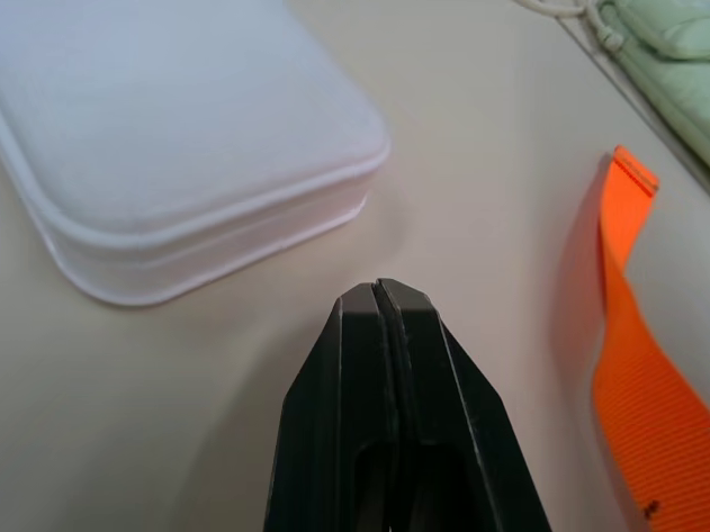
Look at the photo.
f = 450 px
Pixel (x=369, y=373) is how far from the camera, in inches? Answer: Its depth is about 2.5 in.
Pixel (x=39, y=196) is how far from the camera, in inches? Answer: Its depth is about 3.1 in.
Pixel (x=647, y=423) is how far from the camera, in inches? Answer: Its depth is about 4.0 in.
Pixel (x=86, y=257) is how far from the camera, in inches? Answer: Its depth is about 3.2 in.
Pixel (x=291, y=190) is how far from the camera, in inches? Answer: Its depth is about 3.7 in.
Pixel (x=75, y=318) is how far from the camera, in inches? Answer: Its depth is about 3.7 in.
